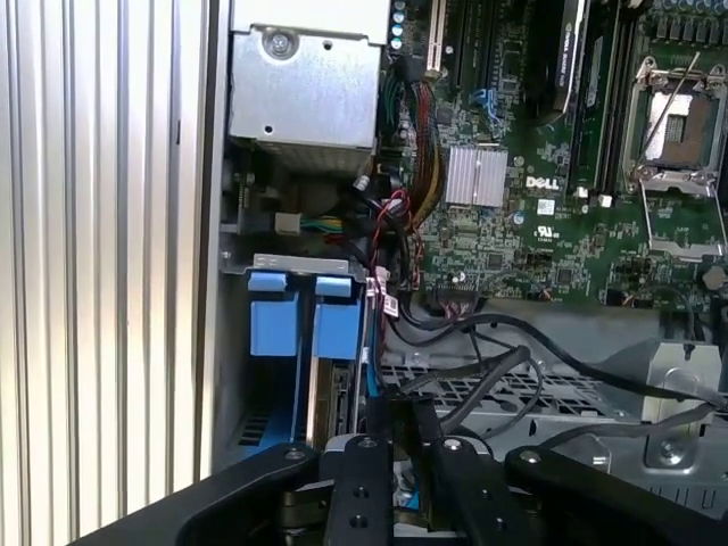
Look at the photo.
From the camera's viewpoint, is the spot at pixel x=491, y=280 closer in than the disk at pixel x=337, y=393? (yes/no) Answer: No.
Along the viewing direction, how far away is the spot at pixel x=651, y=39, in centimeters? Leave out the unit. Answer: 33.8
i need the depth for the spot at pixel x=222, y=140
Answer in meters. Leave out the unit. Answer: 0.189
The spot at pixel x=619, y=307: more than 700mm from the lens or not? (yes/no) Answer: No.
